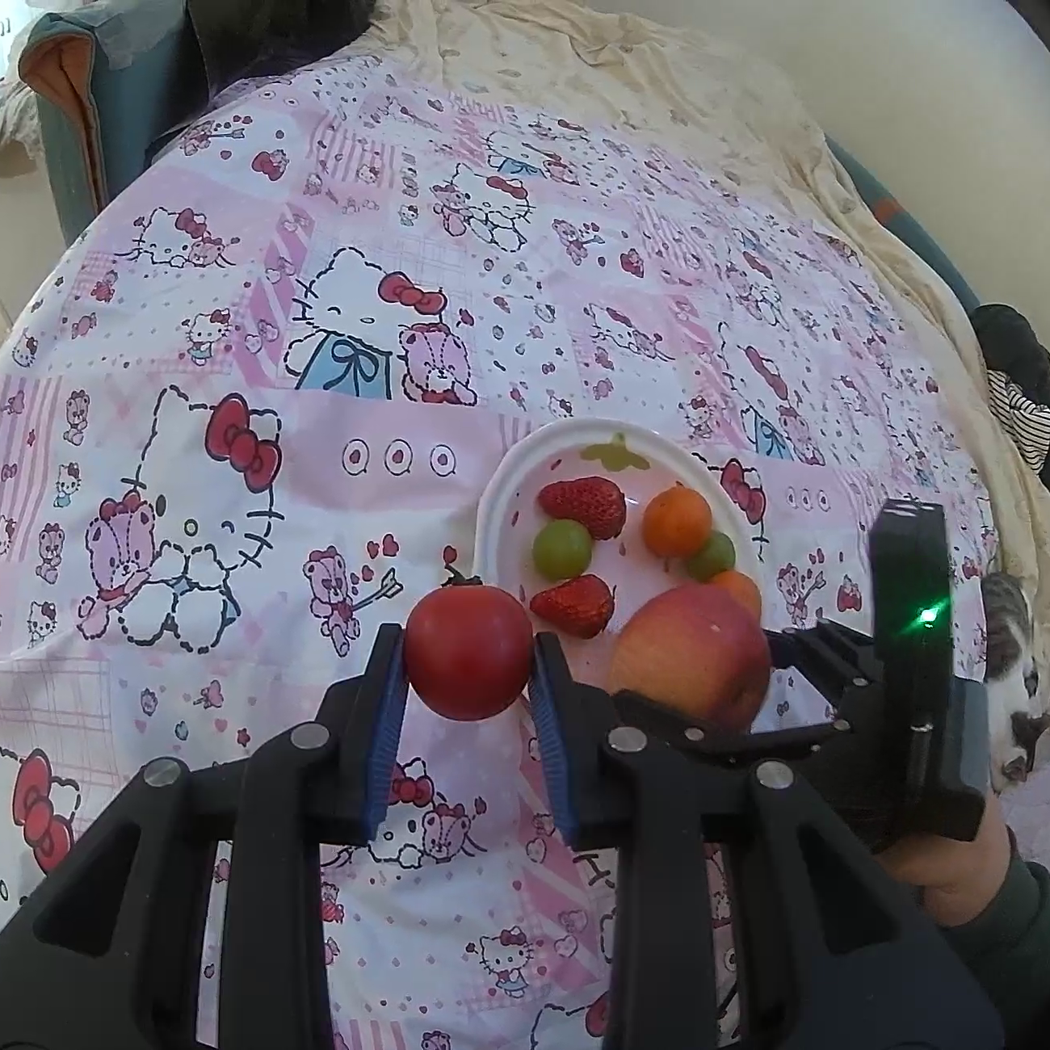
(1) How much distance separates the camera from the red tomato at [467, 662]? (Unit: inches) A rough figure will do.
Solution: 4 in
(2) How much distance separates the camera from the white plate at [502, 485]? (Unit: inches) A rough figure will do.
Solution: 10 in
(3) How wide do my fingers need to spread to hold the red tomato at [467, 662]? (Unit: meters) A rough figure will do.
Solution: 0.03 m
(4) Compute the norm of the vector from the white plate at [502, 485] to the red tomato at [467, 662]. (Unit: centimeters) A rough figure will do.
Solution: 16 cm
